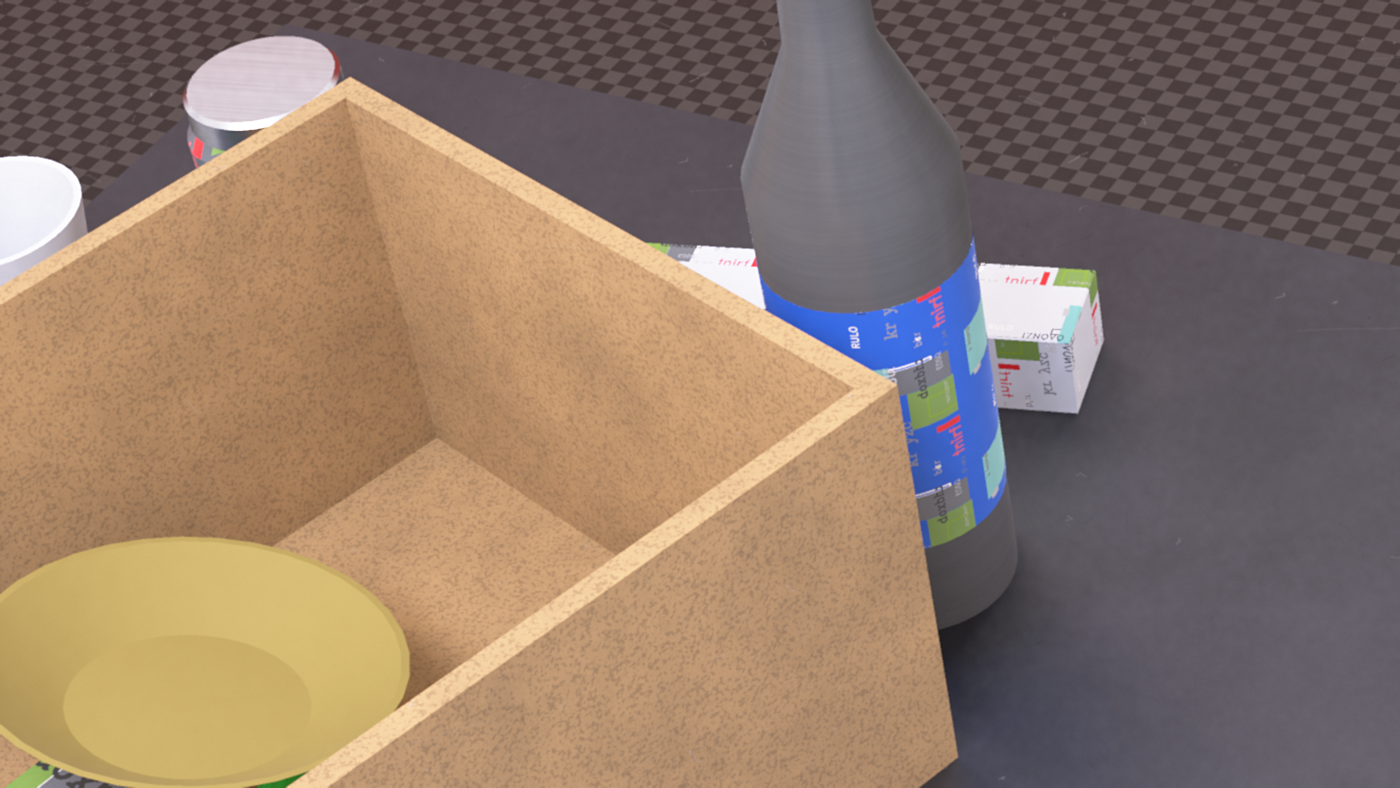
How far is the surface at column 369, row 294 to the plate located at column 193, row 663? -> 0.6 feet
Range to the plate located at column 193, row 663? -> 4.2 feet
From this vantage point, how far off is the surface at column 510, row 355? -> 4.4 feet
What's the camera's distance to the surface at column 75, row 569? -> 4.2 feet
Let me check the distance from the surface at column 478, row 332 to the surface at column 369, row 481. -> 0.3 feet
what is distance between the surface at column 1252, row 270 and the surface at column 510, row 355 -> 1.0 feet
What distance is the surface at column 478, row 332 from the camera at? -> 4.5 feet
What depth does the camera see the surface at column 1252, row 270 at? -> 4.8 feet
